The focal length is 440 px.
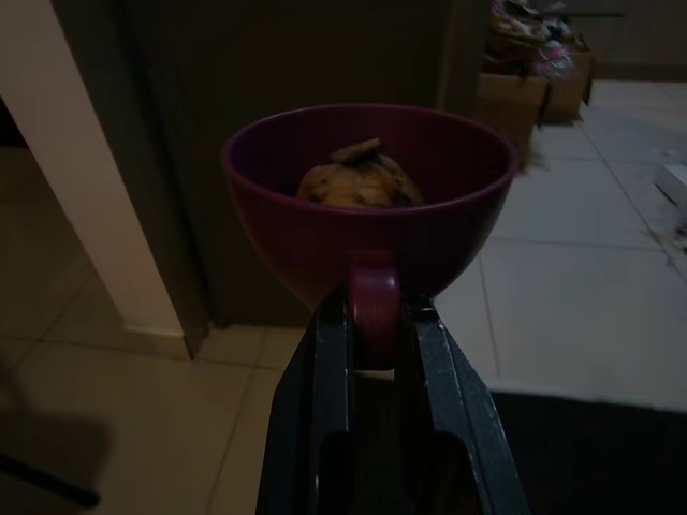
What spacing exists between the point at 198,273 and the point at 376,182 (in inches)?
36.18

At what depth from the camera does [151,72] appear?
0.684 meters

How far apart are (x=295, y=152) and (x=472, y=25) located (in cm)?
55.9

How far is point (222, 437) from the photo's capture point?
0.890 m

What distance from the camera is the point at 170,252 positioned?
2.875 ft

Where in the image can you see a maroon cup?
[366,205]

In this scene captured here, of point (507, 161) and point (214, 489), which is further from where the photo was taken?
point (214, 489)

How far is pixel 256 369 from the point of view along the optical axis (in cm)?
101.3

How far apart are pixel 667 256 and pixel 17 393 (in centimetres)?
172.0

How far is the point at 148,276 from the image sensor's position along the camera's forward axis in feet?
2.849

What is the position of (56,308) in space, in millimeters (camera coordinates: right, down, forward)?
(-769, 140, 1166)

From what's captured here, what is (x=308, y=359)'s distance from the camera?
0.257ft

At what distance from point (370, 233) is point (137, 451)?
96.1 cm

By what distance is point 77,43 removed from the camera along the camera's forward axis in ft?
1.942

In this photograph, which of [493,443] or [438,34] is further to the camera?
[438,34]

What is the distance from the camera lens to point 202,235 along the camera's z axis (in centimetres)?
90.9

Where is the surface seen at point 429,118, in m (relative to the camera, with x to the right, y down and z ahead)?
(0.032, -0.052, 0.166)
